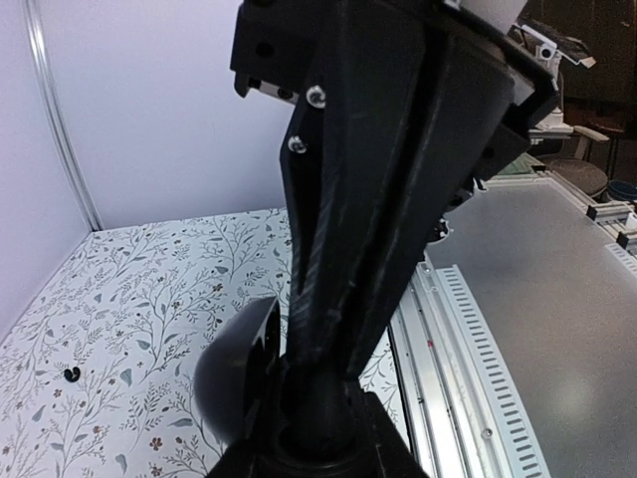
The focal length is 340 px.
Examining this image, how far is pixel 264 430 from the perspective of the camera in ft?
0.202

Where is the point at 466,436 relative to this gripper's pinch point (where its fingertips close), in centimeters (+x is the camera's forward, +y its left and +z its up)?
(18.6, -15.3, -15.3)

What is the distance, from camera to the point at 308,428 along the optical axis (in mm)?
64

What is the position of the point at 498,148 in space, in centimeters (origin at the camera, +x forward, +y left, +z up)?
(10.0, -6.1, 2.9)

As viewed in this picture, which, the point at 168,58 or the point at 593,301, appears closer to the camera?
the point at 593,301

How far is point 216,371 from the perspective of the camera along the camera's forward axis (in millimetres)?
60

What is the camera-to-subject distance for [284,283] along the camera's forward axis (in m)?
0.532

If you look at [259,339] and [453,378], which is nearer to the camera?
[259,339]

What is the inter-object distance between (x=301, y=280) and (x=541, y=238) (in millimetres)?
632

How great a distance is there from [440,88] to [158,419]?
0.424m

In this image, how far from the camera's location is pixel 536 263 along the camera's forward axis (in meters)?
0.489

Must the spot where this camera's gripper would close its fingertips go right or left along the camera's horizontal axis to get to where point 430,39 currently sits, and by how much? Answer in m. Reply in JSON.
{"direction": "right", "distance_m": 0.026}

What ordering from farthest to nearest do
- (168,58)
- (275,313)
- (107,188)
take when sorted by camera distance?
1. (107,188)
2. (168,58)
3. (275,313)

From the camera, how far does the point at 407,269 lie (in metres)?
0.062

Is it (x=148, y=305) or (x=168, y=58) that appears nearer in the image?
(x=148, y=305)

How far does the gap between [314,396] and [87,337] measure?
1.813ft

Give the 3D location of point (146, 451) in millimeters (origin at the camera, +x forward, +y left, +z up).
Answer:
(295, 189, -244)

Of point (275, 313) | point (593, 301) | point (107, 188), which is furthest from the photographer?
point (107, 188)

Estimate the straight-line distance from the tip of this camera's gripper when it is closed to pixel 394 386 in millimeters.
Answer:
297

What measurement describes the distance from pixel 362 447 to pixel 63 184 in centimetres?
95.2

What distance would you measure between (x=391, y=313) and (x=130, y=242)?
2.562ft

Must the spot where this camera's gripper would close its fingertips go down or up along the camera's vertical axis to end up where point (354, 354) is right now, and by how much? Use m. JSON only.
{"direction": "up", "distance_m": 0.030}

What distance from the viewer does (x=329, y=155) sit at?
0.063 m

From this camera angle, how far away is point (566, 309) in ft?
1.294

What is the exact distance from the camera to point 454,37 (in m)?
0.063

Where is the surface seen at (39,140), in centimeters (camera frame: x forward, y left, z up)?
(62.3, 68.0, 23.0)

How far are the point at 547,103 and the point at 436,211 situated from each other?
69mm
